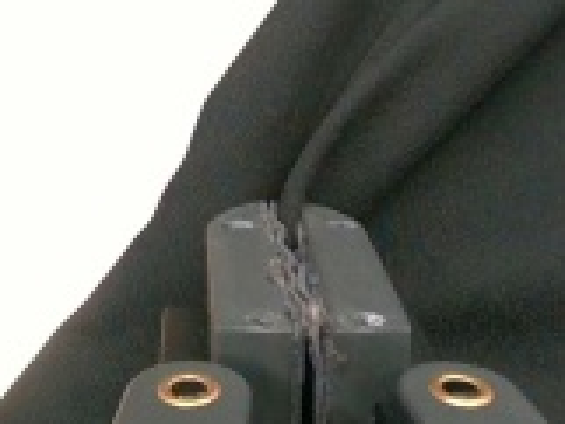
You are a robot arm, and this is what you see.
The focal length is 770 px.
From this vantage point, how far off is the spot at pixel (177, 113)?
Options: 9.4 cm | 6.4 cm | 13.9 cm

13.9 cm

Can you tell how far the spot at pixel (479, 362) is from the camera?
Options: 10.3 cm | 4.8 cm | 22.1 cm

10.3 cm

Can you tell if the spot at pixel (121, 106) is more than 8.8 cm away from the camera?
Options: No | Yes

Yes

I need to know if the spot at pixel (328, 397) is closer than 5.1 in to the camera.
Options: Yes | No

Yes

